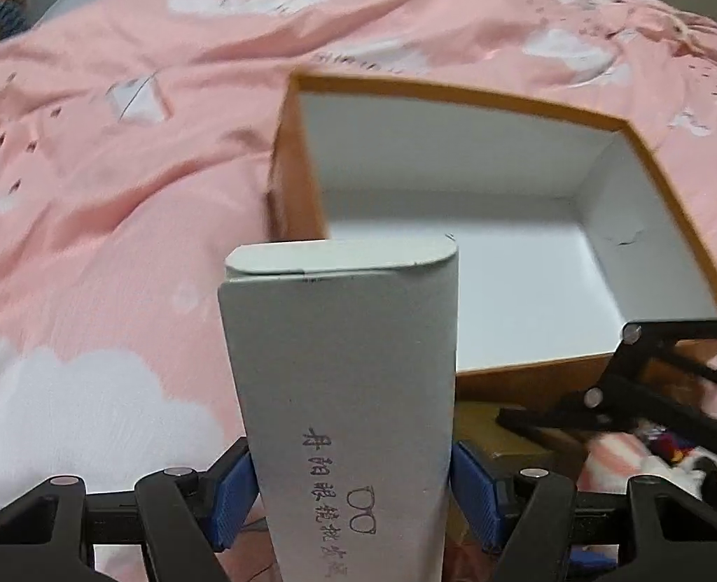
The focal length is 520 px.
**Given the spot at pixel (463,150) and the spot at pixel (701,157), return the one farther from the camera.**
spot at pixel (701,157)

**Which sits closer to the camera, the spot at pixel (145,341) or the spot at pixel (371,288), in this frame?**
spot at pixel (371,288)

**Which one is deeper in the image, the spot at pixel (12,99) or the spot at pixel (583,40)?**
spot at pixel (583,40)

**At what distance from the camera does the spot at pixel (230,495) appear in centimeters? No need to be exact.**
11

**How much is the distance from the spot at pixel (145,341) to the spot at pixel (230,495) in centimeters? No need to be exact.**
13

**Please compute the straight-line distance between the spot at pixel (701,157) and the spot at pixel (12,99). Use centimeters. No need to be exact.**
78

